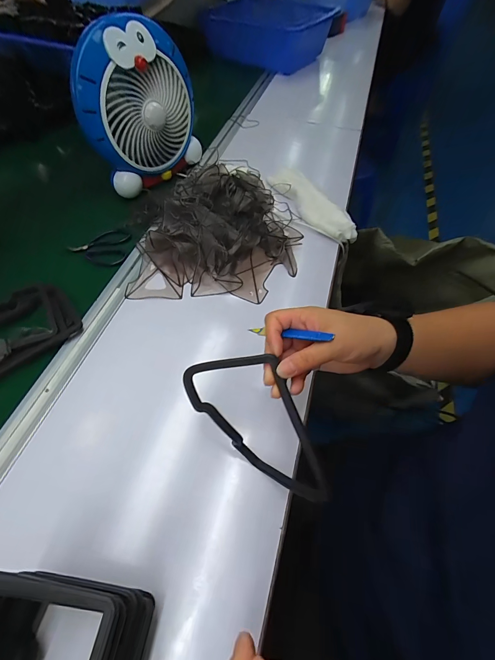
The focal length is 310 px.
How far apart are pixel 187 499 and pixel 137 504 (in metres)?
0.051

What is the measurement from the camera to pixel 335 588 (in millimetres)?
309

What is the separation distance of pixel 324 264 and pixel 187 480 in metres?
0.426

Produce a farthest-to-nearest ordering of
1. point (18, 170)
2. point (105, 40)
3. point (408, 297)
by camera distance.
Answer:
point (408, 297) → point (18, 170) → point (105, 40)

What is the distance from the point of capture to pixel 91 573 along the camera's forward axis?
0.947 ft

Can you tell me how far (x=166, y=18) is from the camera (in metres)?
1.064

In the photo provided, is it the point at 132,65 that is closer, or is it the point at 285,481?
the point at 285,481

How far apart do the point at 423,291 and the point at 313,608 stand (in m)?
0.947

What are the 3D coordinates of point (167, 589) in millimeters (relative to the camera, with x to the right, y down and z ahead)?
(-75, 244, 294)

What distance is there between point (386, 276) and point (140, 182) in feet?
2.453

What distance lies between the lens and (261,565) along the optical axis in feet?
1.022

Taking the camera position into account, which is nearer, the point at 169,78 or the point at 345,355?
the point at 345,355

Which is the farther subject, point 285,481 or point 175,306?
point 175,306

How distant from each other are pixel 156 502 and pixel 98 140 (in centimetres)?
56.4

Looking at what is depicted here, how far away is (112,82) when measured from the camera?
490mm

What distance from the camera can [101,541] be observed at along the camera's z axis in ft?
0.995

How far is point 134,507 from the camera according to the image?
32.6 centimetres

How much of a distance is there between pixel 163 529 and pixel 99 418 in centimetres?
14.4

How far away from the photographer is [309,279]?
0.603 meters

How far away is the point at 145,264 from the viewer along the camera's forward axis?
515 millimetres

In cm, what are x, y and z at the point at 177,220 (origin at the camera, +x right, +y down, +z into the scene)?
(-12.4, -19.5, 55.6)

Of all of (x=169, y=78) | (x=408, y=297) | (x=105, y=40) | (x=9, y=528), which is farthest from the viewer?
(x=408, y=297)

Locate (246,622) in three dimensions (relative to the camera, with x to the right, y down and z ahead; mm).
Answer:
(-1, 268, 287)
